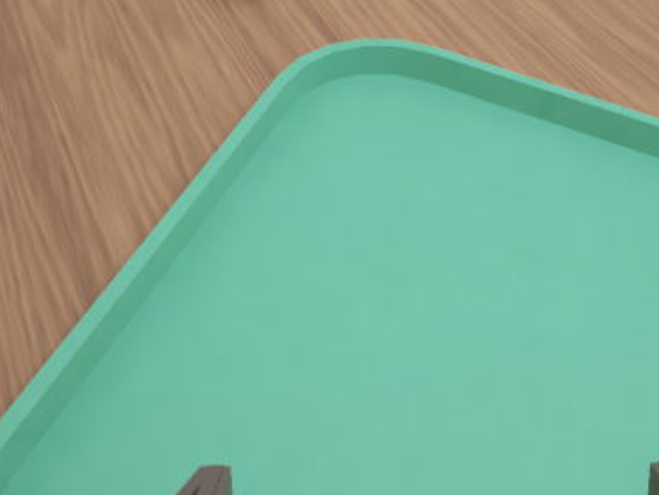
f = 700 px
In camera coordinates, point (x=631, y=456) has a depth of 20.5 cm.
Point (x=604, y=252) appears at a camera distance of 25.1 cm.
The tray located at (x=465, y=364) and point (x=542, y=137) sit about 11.6 cm from each other.
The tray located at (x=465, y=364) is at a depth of 22.0 cm.
